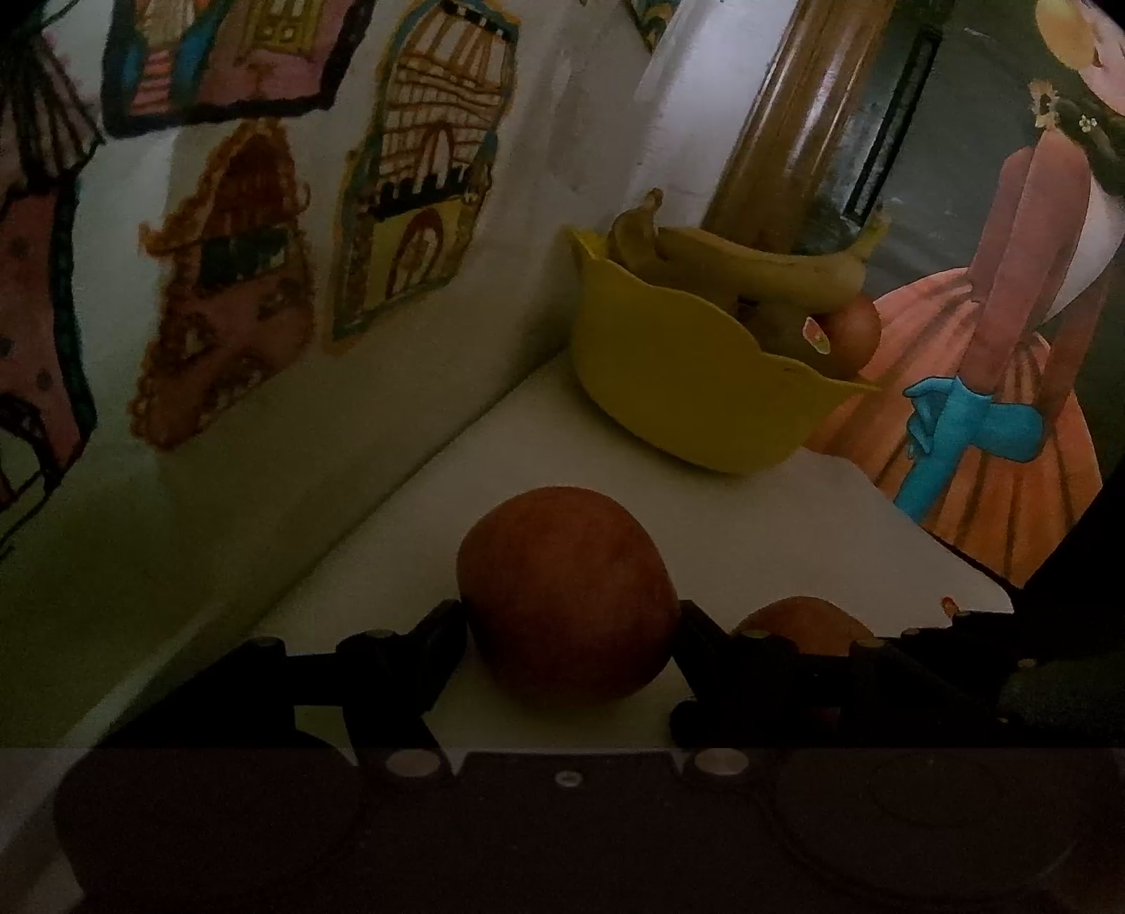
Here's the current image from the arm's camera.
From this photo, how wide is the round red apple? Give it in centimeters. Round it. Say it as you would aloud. five centimetres
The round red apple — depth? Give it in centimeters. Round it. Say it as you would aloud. twelve centimetres
